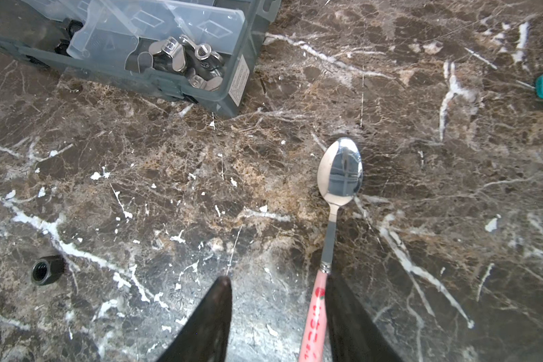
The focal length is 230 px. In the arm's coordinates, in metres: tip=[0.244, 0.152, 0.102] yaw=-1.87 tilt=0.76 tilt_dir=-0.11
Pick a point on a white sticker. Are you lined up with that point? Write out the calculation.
White sticker: pixel (241, 79)
Spot straight below the gripper: (297, 258)
Offset right in the image ~ -0.044 m
Offset up in the image ~ 0.140 m
Image right, in the arm's axes = (cos(yaw), sin(yaw)) = (cos(-1.87), sin(-1.87)) = (-0.295, -0.956)
Image up, in the arm's axes = (-sin(yaw), cos(yaw)) = (0.956, -0.295)
Move = offset right * image right + offset up * image up = -0.044 * (-0.295, -0.956) + 0.140 * (0.956, -0.295) = (0.147, 0.001) m
New position = tip + move = (0.244, 0.152) + (0.147, 0.001) = (0.391, 0.153) m
Length of the move = sqrt(0.147**2 + 0.001**2) = 0.147 m
Lined up (within 0.02 m)? 0.147 >= 0.02, so no
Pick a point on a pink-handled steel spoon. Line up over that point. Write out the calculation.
Pink-handled steel spoon: pixel (338, 171)
Spot straight below the gripper: (297, 258)
Offset right in the image ~ 0.035 m
Offset up in the image ~ 0.061 m
Image right, in the arm's axes = (cos(yaw), sin(yaw)) = (cos(-1.87), sin(-1.87)) = (-0.295, -0.956)
Image up, in the arm's axes = (-sin(yaw), cos(yaw)) = (0.956, -0.295)
Move = offset right * image right + offset up * image up = 0.035 * (-0.295, -0.956) + 0.061 * (0.956, -0.295) = (0.048, -0.051) m
New position = tip + move = (0.244, 0.152) + (0.048, -0.051) = (0.292, 0.101) m
Length of the move = sqrt(0.048**2 + (-0.051)**2) = 0.070 m
Lined up already (within 0.02 m)? 0.070 >= 0.02, so no
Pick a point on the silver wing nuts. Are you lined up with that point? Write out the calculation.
Silver wing nuts: pixel (183, 59)
Spot straight below the gripper: (297, 258)
Offset right in the image ~ -0.108 m
Offset up in the image ~ 0.175 m
Image right, in the arm's axes = (cos(yaw), sin(yaw)) = (cos(-1.87), sin(-1.87)) = (-0.295, -0.956)
Image up, in the arm's axes = (-sin(yaw), cos(yaw)) = (0.956, -0.295)
Move = offset right * image right + offset up * image up = -0.108 * (-0.295, -0.956) + 0.175 * (0.956, -0.295) = (0.199, 0.052) m
New position = tip + move = (0.244, 0.152) + (0.199, 0.052) = (0.443, 0.204) m
Length of the move = sqrt(0.199**2 + 0.052**2) = 0.206 m
Lined up (within 0.02 m)? 0.206 >= 0.02, so no
